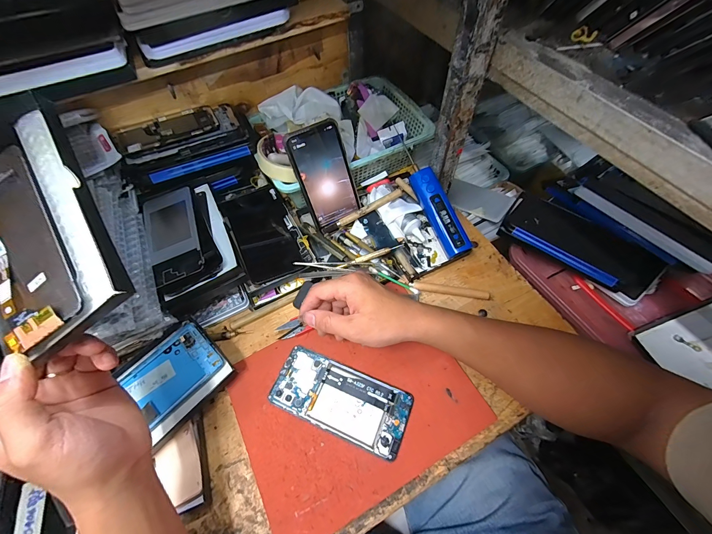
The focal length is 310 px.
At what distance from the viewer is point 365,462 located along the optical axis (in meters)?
0.315

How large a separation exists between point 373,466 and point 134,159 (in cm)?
46.8

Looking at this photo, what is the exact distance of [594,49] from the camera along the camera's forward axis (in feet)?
0.913

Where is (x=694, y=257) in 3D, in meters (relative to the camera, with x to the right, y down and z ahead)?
(0.384, -0.011, 0.349)

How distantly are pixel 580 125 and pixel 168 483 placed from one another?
1.710ft

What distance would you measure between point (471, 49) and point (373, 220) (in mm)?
229

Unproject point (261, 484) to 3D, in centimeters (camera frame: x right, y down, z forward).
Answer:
(-9.6, 22.0, 31.2)

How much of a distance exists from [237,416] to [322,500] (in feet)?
0.413

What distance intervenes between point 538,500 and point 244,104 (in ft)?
2.353

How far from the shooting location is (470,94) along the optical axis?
1.109 ft

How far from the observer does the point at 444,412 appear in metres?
0.336

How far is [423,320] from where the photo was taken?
0.316 m

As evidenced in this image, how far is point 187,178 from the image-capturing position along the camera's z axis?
461 millimetres

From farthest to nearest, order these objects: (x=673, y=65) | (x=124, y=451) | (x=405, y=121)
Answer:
(x=405, y=121), (x=673, y=65), (x=124, y=451)

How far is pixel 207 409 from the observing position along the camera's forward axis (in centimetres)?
35.1

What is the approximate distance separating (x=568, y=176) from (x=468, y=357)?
431 millimetres

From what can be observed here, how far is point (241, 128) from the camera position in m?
0.442

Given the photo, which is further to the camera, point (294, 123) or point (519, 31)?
point (294, 123)

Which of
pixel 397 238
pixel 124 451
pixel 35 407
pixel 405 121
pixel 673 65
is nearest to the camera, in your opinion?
pixel 35 407

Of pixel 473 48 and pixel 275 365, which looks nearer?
pixel 473 48

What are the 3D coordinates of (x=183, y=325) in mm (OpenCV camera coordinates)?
(-213, 72, 378)

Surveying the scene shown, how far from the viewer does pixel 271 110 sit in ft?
1.604

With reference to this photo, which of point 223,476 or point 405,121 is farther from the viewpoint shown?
point 405,121
